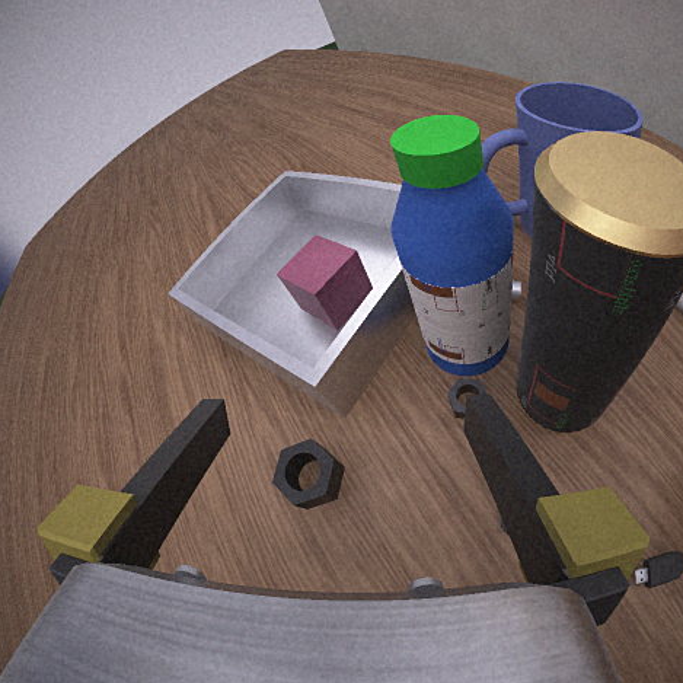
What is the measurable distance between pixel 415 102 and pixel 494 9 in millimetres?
381

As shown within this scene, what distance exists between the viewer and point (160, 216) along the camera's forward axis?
0.469 m

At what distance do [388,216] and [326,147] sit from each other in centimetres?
19.6

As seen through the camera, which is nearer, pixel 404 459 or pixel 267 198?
pixel 404 459

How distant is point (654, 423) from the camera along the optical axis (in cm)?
14.2

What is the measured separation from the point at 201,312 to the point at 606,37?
670mm

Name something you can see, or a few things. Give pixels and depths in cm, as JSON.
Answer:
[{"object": "bottle", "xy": [453, 243], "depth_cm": 12.1}, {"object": "can", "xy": [603, 270], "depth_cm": 7.1}, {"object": "nut", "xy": [462, 389], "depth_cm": 18.8}, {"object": "cube", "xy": [326, 280], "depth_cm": 21.4}, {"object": "tray", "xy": [273, 312], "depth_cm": 27.2}, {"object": "plug", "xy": [660, 570], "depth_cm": 10.0}]

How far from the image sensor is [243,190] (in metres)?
0.408

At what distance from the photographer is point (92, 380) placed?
1.074ft

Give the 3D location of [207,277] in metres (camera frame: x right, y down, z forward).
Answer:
(-0.108, -0.052, 0.283)

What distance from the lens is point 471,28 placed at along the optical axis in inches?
21.53

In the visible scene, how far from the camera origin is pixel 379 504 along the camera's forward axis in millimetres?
177

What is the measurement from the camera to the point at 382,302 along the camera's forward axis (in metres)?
0.194

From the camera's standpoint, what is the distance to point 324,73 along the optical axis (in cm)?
60.8

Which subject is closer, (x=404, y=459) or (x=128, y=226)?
(x=404, y=459)

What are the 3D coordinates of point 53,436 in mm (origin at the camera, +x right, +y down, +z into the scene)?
(-318, 98, 312)

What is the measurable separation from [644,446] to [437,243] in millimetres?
150

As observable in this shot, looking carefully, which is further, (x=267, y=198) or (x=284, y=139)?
(x=284, y=139)
